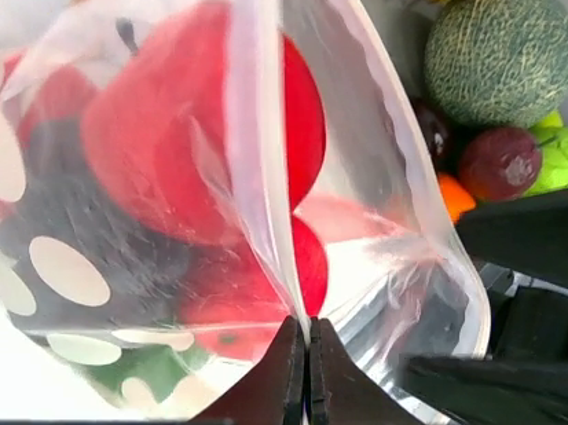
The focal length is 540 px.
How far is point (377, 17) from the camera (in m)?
0.434
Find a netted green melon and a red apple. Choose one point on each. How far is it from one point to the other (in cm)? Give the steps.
Netted green melon: pixel (504, 44), depth ≈ 38.3 cm
Red apple: pixel (501, 164), depth ≈ 40.6 cm
Difference across the image ≈ 8.2 cm
Depth difference = 40.6 - 38.3 = 2.3 cm
Distance = √(difference across the image² + depth difference²) = √(8.2² + 2.3²) = 8.5 cm
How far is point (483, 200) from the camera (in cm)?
43.7
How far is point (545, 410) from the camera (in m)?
0.115
